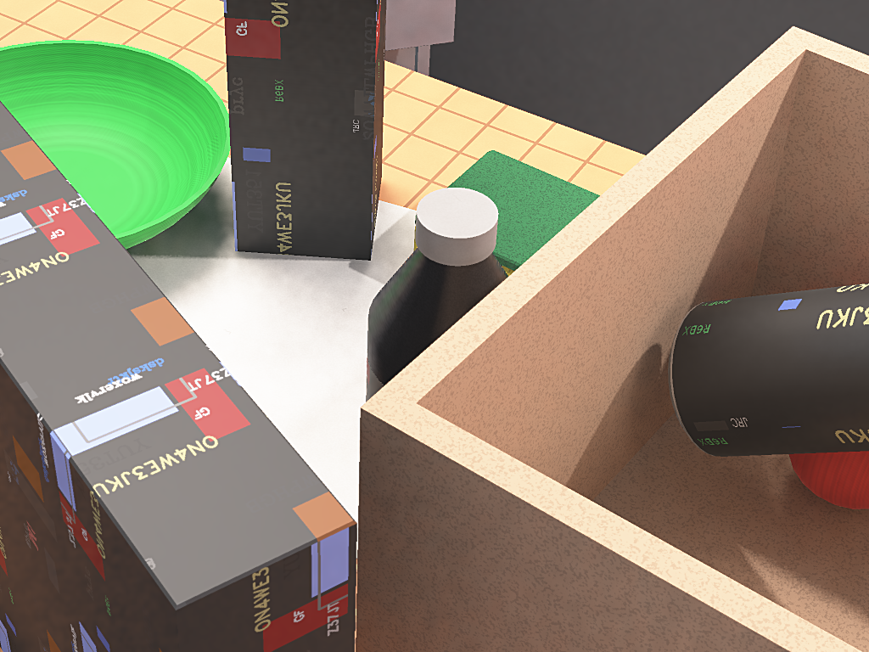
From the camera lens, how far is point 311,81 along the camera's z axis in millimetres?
797

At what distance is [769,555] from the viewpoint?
72.9cm

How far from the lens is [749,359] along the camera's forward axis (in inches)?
26.50

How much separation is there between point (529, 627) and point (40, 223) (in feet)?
0.678

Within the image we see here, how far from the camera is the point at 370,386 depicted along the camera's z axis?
667 mm

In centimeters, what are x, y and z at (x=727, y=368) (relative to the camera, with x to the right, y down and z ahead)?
(11.7, 1.7, 68.0)

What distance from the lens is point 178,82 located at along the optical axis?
3.021ft

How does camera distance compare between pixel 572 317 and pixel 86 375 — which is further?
pixel 572 317

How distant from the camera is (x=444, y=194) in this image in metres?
0.629

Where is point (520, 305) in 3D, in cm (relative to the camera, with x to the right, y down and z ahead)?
(3.0, -0.7, 59.0)

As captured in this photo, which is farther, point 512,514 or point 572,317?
point 572,317

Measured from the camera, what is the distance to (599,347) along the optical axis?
671 millimetres

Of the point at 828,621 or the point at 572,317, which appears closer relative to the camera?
the point at 572,317

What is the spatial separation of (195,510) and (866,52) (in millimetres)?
1855

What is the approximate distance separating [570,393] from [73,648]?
0.713 ft

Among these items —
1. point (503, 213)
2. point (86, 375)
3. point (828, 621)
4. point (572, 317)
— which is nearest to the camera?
point (86, 375)

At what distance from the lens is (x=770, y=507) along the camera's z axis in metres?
0.750

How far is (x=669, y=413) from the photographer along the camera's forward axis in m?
0.786

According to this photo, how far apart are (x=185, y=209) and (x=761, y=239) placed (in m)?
0.278

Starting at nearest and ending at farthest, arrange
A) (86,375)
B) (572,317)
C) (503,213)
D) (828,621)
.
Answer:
(86,375) < (572,317) < (828,621) < (503,213)

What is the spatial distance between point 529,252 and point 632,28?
1416 mm

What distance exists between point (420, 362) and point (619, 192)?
12.2 cm

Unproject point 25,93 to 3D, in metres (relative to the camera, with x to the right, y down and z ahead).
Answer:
(-0.224, -0.127, 0.931)
